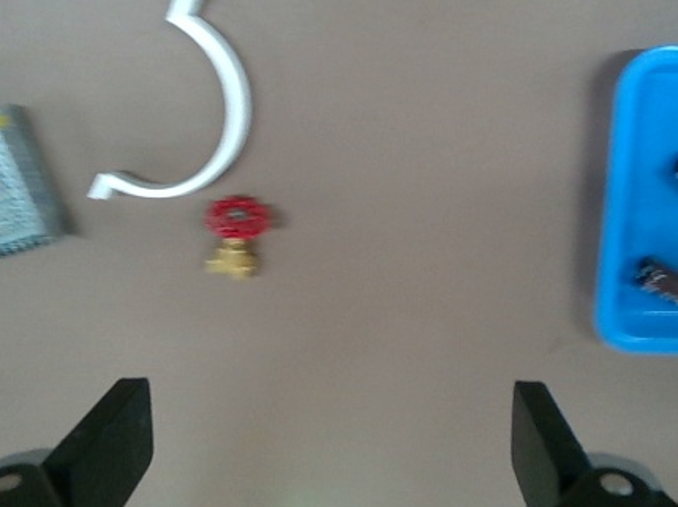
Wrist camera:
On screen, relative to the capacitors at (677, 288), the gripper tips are lower.
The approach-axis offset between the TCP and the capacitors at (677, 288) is 0.35 metres.
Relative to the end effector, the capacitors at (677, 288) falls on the right.
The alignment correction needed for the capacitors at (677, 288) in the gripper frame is 0.27 metres right and 0.06 metres down.
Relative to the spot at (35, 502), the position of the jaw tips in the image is higher.
